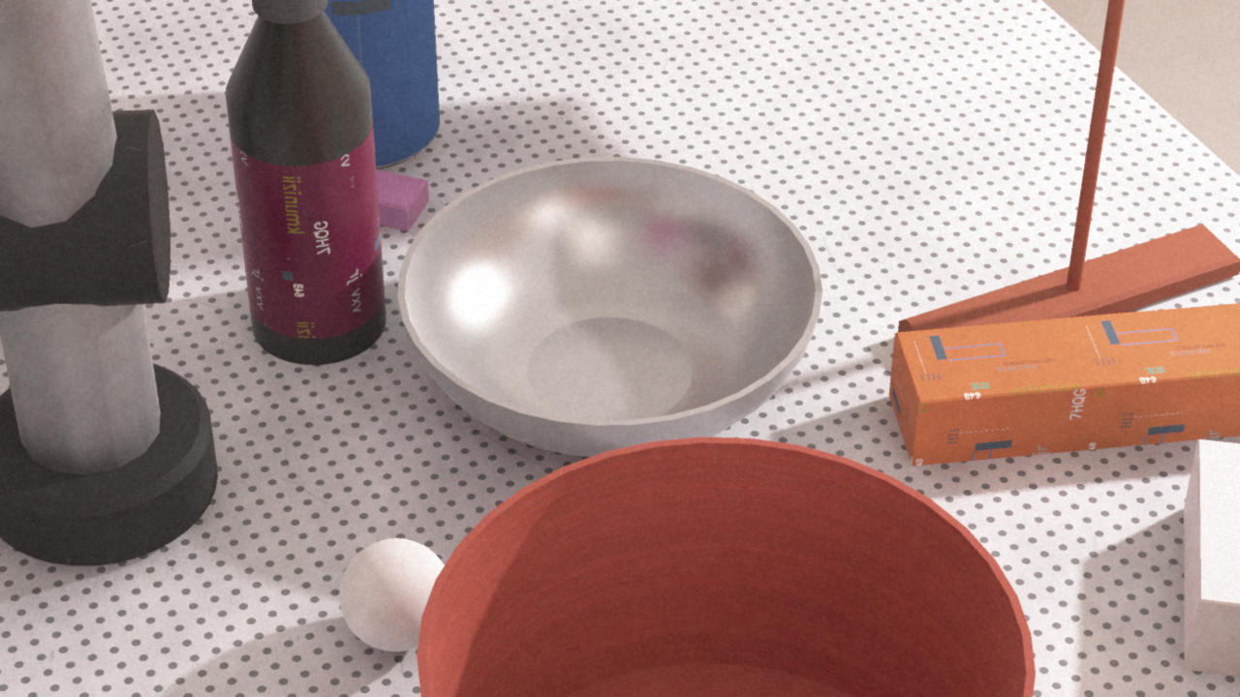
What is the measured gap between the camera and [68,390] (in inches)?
39.18

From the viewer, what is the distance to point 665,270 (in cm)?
115.6

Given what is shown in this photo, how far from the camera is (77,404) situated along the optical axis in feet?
3.280

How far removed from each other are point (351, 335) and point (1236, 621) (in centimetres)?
39.1

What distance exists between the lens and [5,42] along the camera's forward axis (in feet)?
2.844

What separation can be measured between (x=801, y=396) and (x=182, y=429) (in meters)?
0.262

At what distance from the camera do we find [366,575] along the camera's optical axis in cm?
97.7

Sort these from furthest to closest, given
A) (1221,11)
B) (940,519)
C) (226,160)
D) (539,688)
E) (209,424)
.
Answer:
(1221,11)
(226,160)
(209,424)
(539,688)
(940,519)

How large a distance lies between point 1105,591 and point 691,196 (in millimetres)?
260

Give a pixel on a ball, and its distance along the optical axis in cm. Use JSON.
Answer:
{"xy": [388, 592], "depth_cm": 97.2}

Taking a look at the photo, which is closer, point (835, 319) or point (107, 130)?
point (107, 130)

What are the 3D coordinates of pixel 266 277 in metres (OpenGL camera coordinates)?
(-0.149, 0.030, -1.102)

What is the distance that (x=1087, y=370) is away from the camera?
1.072m

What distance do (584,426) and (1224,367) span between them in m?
0.268

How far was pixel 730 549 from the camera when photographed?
95.3cm

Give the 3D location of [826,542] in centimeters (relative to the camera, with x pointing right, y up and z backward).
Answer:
(7.4, -7.0, -93.9)

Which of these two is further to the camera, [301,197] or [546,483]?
[301,197]

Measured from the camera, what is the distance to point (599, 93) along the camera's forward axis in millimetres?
1283
